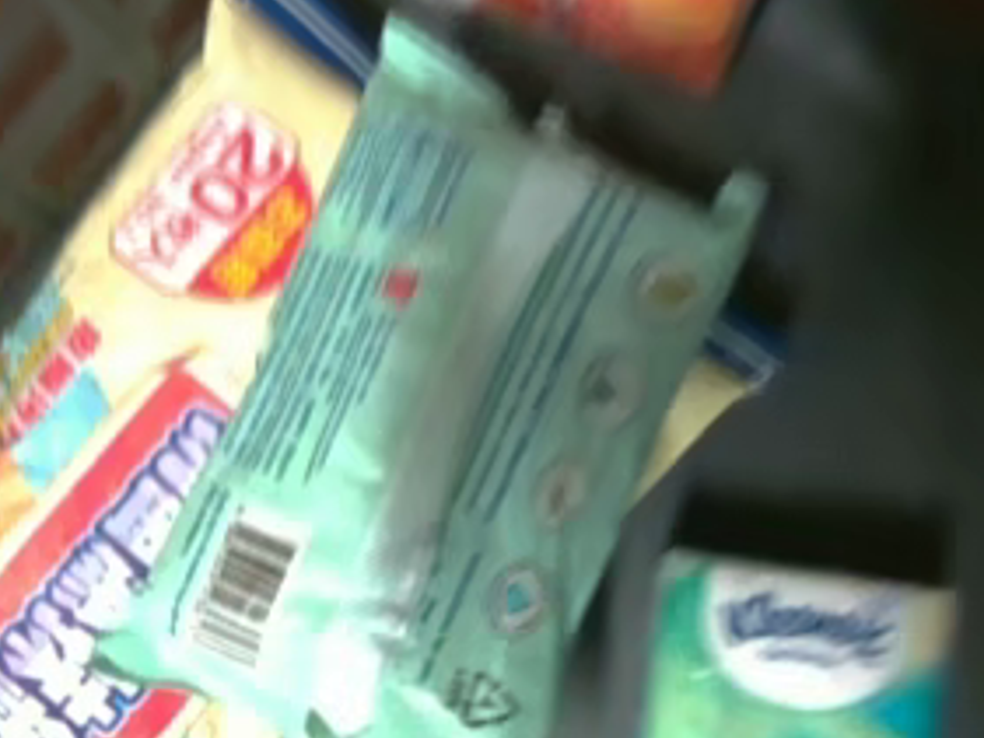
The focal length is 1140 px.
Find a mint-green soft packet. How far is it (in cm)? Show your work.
Pixel: (393, 533)
Endpoints: (269, 350), (624, 508)
Size in pixels = √((624 - 269)² + (508 - 350)²) = 389 px
Real size ≈ 6.7 cm
Depth = focal length × real size / size in pixels = 1140 × 6.7 / 389 = 19.6 cm
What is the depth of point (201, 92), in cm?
22.0
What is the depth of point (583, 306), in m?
0.193
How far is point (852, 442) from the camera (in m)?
0.236
